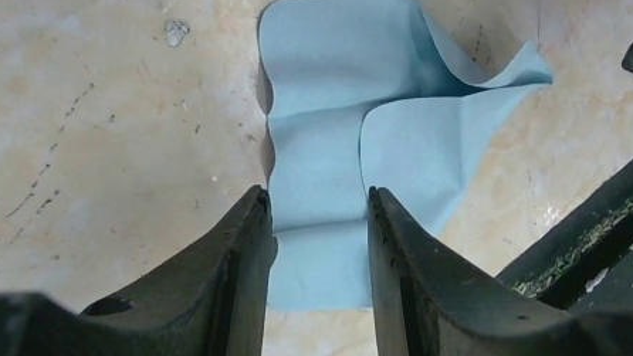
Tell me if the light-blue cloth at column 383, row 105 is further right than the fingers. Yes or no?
yes

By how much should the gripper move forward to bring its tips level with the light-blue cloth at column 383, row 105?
7.0 centimetres more.

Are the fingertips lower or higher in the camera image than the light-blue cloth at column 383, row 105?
In the camera image, the fingertips appear lower than the light-blue cloth at column 383, row 105.

